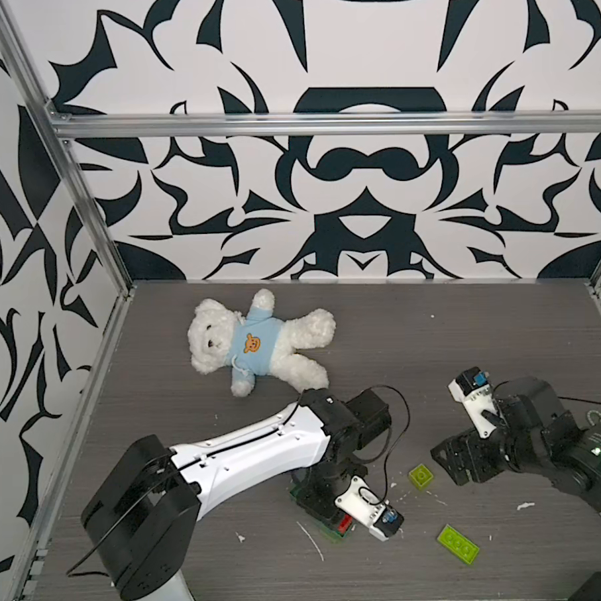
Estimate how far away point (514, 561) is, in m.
0.834
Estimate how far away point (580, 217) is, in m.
1.147
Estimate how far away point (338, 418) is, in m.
0.605
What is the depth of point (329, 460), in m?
0.612
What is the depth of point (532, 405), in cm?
57.6
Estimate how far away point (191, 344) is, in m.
1.039
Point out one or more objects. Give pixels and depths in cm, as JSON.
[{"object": "lime square lego brick", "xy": [421, 476], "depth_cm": 90.2}, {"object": "lime long lego brick", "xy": [455, 542], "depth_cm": 84.2}]
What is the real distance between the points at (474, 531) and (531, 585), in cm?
11.5
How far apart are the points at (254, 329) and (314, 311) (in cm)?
13.0
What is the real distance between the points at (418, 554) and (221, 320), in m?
0.575
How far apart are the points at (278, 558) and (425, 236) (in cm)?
75.7
